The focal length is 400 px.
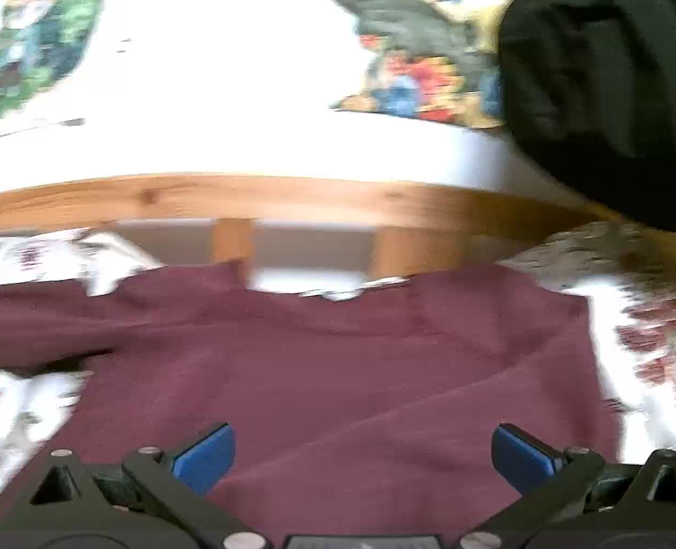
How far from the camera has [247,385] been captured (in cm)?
29.9

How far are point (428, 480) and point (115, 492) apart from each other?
18.6 centimetres

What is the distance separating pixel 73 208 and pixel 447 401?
0.488m

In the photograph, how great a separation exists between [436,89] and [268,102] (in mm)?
216

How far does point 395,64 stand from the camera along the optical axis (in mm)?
471

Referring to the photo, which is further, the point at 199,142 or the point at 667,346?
the point at 199,142

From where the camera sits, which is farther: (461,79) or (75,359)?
(461,79)

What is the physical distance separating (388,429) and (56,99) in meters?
0.632

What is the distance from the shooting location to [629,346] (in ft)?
0.805

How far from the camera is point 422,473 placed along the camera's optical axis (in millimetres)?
212

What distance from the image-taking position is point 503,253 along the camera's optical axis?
46.0cm

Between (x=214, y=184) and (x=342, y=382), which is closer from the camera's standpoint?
(x=342, y=382)

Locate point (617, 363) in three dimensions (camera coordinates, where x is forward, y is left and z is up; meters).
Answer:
(0.239, -0.207, -0.060)

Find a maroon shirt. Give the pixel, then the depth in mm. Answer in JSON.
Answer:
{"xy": [338, 365], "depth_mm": 315}

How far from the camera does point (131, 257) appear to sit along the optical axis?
451 millimetres

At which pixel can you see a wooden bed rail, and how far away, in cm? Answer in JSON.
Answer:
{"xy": [262, 197], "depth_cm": 44.0}

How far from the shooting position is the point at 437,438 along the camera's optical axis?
0.228 metres

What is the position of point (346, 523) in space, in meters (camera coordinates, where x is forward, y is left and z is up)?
(0.192, -0.003, -0.138)

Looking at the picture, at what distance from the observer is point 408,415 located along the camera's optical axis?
0.812ft
